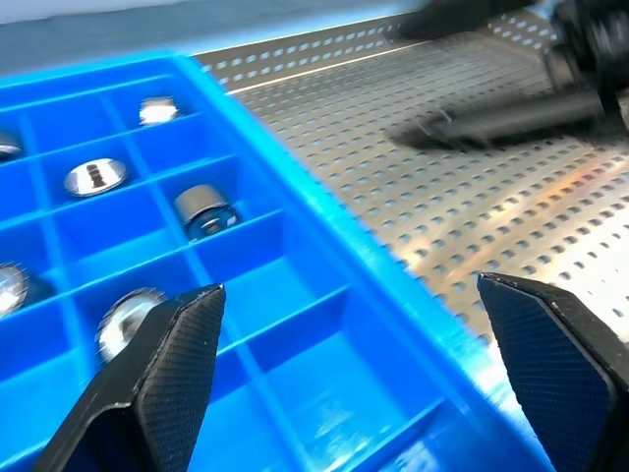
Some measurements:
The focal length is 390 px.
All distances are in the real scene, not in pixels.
How far do you reckon the point at x=261, y=188 is from the point at x=21, y=177? Answer: about 138 mm
Pick the farther one: the point at x=98, y=287 or the point at x=93, y=396. Answer: the point at x=98, y=287
Of the two, the point at x=91, y=350 and the point at x=225, y=170, which one is farther back? Answer: the point at x=225, y=170
The point at x=280, y=161 — depth? Answer: about 191 mm
